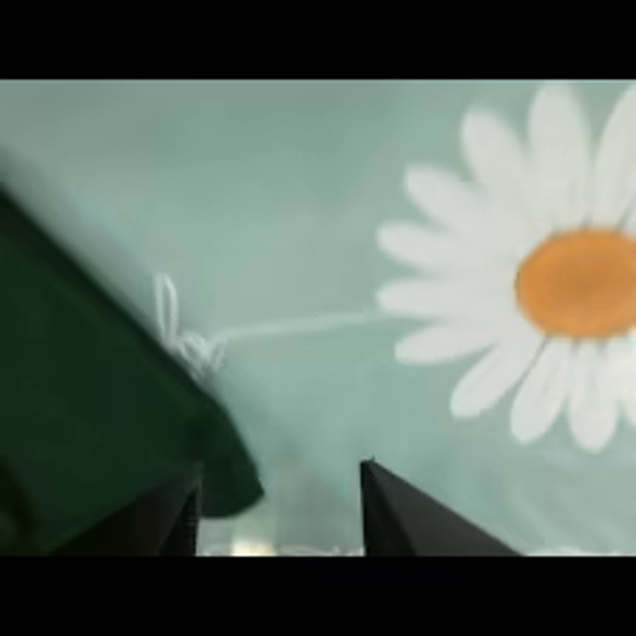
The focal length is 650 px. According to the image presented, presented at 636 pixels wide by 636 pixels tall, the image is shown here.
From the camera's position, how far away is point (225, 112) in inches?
8.35

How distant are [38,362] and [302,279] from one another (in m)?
0.13

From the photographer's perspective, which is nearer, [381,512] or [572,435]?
[381,512]

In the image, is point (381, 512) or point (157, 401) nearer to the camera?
point (381, 512)

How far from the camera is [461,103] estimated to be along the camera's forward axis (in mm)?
190

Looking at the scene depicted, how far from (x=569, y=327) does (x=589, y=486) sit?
72 millimetres

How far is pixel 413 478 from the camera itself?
0.894 feet

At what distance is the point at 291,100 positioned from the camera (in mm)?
202

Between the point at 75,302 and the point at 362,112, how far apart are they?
138 mm

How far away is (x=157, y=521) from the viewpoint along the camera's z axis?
0.15 metres

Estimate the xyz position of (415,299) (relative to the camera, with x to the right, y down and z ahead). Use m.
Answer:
(0.049, -0.019, 0.228)

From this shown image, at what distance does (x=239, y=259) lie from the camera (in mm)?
238

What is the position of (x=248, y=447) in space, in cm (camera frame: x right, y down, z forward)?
(-1.2, 4.1, 28.6)

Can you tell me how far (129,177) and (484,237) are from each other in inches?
4.87

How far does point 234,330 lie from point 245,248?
1.43 inches

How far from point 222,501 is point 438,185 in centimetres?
17.7

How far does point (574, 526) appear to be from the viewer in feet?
0.86

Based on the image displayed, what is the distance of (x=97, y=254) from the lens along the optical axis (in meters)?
0.25

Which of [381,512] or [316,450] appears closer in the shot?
[381,512]

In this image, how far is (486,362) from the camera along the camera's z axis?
23.3cm

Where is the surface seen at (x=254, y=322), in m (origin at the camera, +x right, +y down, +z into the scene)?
(-0.009, -0.012, 0.251)
